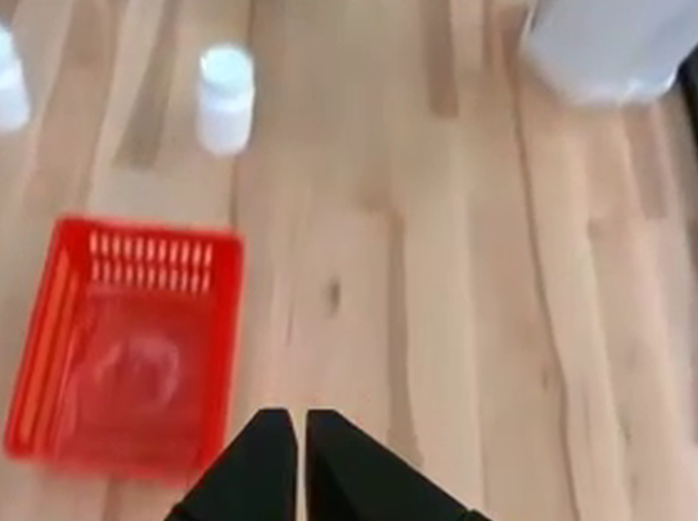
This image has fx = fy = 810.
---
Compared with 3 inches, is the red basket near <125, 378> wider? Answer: Yes.
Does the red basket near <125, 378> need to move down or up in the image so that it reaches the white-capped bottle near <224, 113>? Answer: up
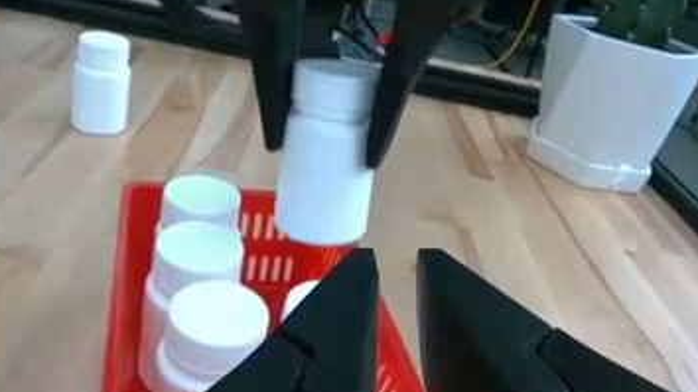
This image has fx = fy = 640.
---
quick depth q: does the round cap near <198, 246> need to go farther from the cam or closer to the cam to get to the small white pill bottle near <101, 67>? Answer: farther
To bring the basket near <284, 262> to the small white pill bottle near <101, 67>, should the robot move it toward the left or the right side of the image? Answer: left
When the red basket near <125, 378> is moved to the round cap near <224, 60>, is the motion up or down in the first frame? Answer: up
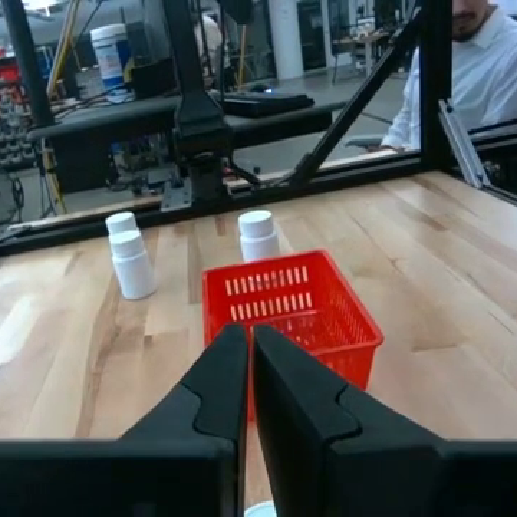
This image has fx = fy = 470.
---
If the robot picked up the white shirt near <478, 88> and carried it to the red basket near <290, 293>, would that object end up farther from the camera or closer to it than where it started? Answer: closer
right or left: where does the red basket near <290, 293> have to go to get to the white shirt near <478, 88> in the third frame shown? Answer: right
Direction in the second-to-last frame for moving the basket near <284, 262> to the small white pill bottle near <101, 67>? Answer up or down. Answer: up
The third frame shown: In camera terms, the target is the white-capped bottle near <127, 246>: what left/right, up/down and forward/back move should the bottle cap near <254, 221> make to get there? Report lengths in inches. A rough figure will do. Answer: 5 to the left; 1 down; 1 forward
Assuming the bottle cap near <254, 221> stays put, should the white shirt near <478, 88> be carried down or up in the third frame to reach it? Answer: down
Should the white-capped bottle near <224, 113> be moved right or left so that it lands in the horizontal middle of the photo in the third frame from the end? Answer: right
